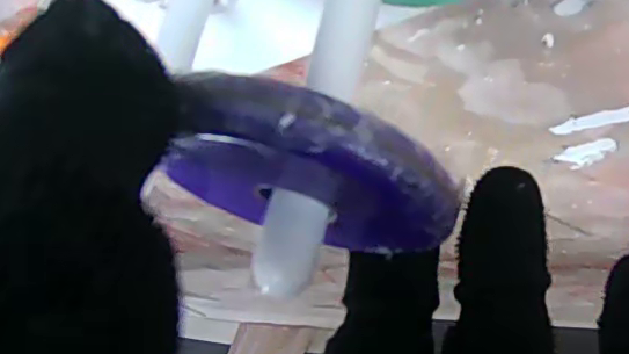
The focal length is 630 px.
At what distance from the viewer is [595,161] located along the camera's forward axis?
0.262m

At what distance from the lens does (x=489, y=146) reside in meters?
0.275

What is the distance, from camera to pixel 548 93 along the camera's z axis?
0.222m

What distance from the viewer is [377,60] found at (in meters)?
0.233

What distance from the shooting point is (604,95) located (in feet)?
0.705

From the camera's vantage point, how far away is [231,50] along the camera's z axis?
234 millimetres
